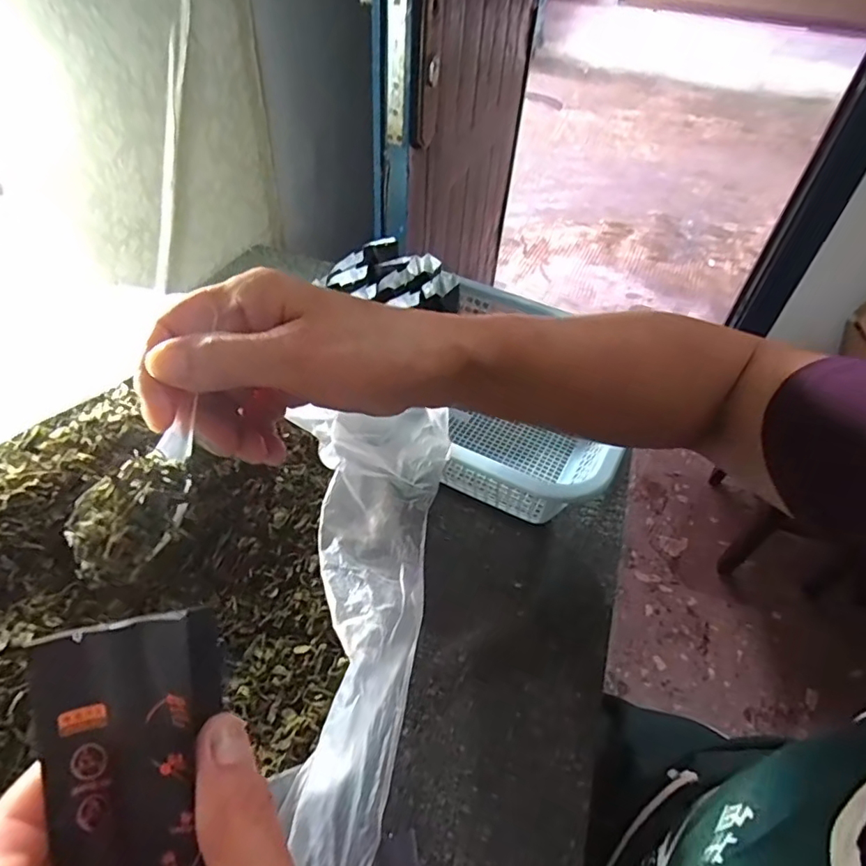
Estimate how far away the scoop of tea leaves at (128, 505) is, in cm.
20.7
